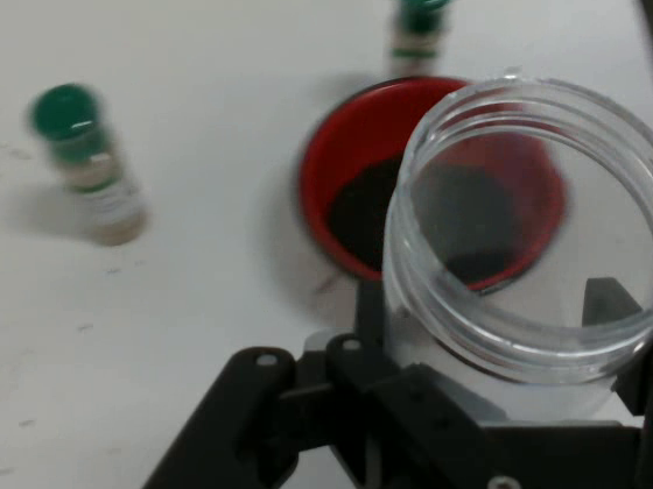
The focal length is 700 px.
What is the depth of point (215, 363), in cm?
39.6
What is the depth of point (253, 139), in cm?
48.2
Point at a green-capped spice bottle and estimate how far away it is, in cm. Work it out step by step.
Pixel: (65, 117)
Edges: (64, 177), (117, 151)
Apparent size = √((117 - 64)² + (177 - 151)²) = 59 px
Actual size ≈ 3.0 cm
Depth = focal length · actual size / apparent size = 700 · 3.0 / 59 = 35.6 cm
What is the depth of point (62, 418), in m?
0.378
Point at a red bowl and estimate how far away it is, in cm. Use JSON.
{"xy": [366, 132], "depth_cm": 44.1}
